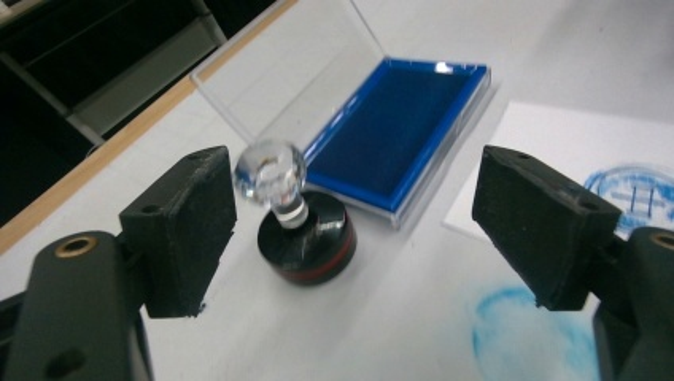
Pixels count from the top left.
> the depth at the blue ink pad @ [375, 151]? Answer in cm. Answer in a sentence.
Seen from the camera, the blue ink pad @ [375, 151] lies at a depth of 22.2cm.
